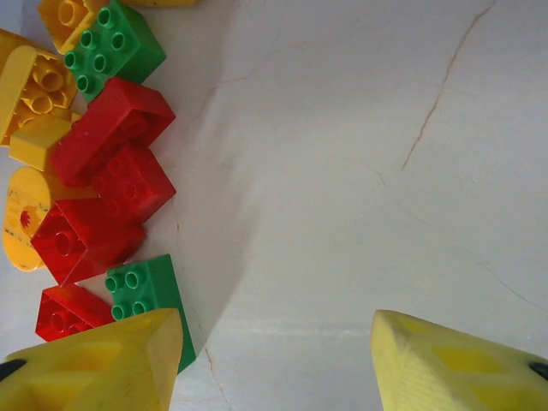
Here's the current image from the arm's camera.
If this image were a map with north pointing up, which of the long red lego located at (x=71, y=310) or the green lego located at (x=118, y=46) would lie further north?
the green lego
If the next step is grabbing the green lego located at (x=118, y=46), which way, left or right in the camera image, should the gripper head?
left
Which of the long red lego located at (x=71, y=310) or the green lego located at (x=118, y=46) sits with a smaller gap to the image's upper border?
the green lego
